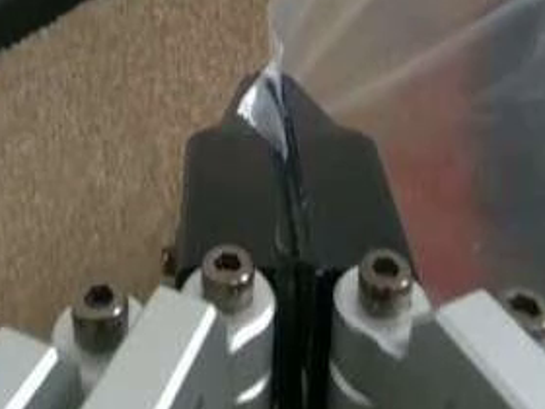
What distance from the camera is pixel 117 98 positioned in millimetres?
484

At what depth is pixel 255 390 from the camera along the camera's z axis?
0.096m

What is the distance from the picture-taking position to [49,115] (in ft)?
1.571

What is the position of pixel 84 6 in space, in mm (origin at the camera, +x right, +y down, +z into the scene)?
(-154, -121, 500)

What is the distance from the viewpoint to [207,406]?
0.084 m

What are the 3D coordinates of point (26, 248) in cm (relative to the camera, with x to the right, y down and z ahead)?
(-18.0, 2.4, 45.4)

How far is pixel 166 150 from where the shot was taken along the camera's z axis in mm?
475

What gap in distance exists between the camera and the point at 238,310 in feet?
0.309

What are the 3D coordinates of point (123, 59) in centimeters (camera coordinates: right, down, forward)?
(-11.9, -8.6, 49.2)

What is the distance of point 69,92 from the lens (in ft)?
1.588

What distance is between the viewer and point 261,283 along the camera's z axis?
3.88 inches

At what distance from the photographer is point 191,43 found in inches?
19.55
